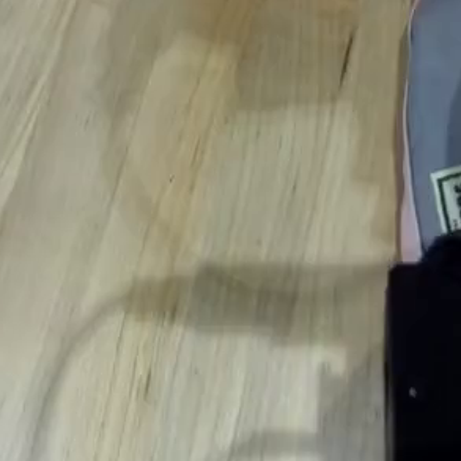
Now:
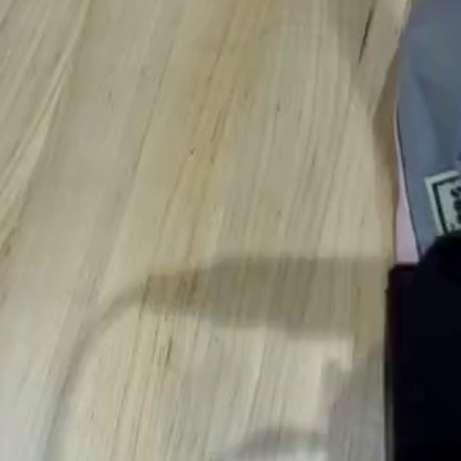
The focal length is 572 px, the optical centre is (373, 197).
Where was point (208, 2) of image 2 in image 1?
[187, 27]
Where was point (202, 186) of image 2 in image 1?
[181, 214]
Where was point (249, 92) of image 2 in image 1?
[229, 118]
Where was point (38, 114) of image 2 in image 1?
[13, 141]
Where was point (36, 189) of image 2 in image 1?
[11, 219]
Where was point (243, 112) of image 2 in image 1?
[222, 139]
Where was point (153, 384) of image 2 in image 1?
[131, 418]
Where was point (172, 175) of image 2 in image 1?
[150, 203]
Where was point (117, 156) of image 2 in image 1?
[94, 184]
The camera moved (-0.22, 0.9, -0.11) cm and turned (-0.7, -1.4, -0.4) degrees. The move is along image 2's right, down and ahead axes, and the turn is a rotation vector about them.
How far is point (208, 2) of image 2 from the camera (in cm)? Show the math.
Match in image 1: (187, 27)
Lens distortion: small
Corrected for the turn = (187, 27) rotated by (0.7, 1.4, 0.4) degrees = (203, 19)
Shift in y = 19 - 2 = 17 px
Pixels from centre = 19 - 197 = -178 px
Depth = (focal length · move down - pixels from centre · move ahead) / shift = (572 · 0.9 - (-178) · (-0.11)) / 17 = (514.8 - 19.58) / 17 = 495.22 / 17 = 29.1 cm
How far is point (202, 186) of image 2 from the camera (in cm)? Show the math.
Match in image 1: (181, 214)
Lens distortion: small
Corrected for the turn = (181, 214) rotated by (0.7, 1.4, 0.4) degrees = (196, 206)
Shift in y = 206 - 186 = 20 px
Pixels from centre = 206 - 197 = 9 px
Depth = (focal length · move down - pixels from centre · move ahead) / shift = (572 · 0.9 - 9 · (-0.11)) / 20 = (514.8 - (-0.99)) / 20 = 515.79 / 20 = 25.8 cm
